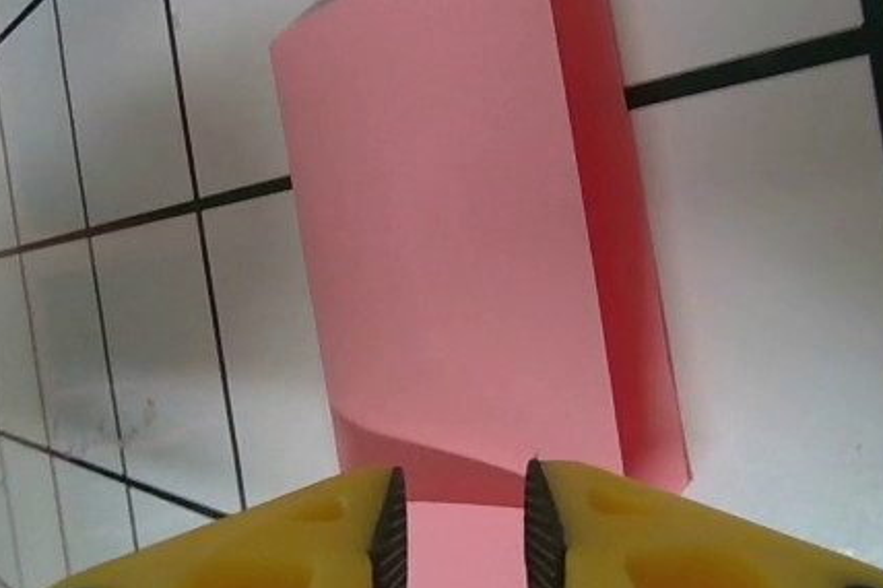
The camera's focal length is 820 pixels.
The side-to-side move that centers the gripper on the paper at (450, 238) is 0.2 cm to the left.
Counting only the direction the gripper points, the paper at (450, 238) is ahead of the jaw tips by 8.0 cm.
